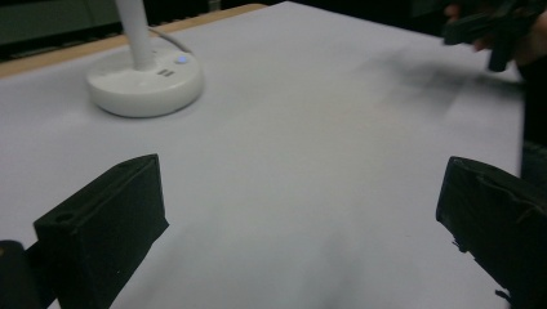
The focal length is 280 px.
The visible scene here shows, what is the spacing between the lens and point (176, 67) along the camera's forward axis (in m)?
0.30

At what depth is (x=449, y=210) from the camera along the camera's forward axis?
0.08 meters

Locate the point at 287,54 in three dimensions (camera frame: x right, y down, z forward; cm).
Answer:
(2.0, -15.3, 42.7)

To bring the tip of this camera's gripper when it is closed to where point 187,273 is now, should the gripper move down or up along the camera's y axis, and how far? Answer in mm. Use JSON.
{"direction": "down", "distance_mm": 64}

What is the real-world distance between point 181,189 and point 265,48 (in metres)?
0.30

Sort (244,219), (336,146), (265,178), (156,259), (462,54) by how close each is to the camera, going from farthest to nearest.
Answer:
(462,54), (336,146), (265,178), (244,219), (156,259)

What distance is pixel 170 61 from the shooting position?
31.4 cm

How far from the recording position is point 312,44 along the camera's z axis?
1.521ft

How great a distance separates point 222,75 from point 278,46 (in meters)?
0.13

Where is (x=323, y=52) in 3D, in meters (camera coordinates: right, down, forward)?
(0.079, -0.163, 0.444)

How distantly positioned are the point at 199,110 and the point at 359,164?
0.17 meters

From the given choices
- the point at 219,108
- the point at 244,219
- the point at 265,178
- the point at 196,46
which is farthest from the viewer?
the point at 196,46

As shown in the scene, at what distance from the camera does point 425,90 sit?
36.4 cm

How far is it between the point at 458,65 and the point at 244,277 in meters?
0.46

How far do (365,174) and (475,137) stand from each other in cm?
14.8

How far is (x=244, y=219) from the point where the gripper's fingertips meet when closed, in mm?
99

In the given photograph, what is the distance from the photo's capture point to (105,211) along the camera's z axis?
64mm

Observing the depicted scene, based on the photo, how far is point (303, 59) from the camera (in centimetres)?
41.7

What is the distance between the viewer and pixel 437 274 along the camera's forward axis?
0.581 feet

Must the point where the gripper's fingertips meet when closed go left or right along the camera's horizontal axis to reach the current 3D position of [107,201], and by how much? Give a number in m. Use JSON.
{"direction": "left", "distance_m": 0.048}

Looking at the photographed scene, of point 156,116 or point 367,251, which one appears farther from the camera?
point 156,116

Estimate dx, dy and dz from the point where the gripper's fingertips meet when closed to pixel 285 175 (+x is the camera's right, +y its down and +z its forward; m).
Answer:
(0.001, 0.010, 0.121)

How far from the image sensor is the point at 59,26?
4.194 ft

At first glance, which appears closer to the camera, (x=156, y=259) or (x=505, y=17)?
(x=156, y=259)

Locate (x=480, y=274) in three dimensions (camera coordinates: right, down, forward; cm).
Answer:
(13.3, 7.7, 17.8)

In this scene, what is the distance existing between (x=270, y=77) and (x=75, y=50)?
324 mm

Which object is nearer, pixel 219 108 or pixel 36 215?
pixel 36 215
